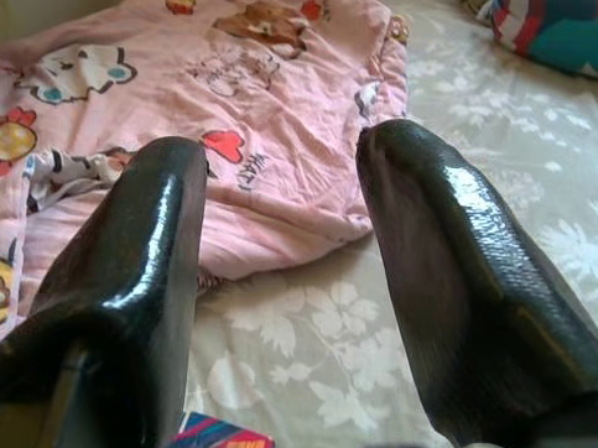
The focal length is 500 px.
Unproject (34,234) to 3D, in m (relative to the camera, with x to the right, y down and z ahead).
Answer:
(-0.266, 0.011, 0.488)

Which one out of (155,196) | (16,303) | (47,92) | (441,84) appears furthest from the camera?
(441,84)

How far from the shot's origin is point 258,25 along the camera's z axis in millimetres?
935

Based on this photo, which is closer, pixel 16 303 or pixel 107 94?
pixel 16 303

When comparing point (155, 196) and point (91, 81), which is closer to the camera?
point (155, 196)

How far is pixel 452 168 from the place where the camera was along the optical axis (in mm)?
73

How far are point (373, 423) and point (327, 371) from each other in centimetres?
5.7

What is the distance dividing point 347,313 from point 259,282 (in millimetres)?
94

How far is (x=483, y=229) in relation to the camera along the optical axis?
0.07m

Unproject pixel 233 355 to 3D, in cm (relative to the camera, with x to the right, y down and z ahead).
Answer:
(-6.0, 11.9, 45.8)

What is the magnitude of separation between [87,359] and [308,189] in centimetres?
53.2

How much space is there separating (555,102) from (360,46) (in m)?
0.34

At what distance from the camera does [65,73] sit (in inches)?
29.12

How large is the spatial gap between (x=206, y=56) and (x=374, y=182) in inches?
31.58

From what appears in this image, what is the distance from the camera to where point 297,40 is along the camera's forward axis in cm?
90.0

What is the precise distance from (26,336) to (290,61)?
851 millimetres

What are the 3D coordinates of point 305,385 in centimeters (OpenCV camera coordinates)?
(0.5, 14.1, 44.5)

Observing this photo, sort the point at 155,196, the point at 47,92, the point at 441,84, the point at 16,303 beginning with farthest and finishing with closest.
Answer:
1. the point at 441,84
2. the point at 47,92
3. the point at 16,303
4. the point at 155,196

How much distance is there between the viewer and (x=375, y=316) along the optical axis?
50.6cm

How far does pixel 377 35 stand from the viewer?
34.32 inches

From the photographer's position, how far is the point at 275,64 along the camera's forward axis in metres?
0.82

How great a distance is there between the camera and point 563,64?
0.90 m

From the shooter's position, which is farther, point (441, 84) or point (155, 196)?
point (441, 84)
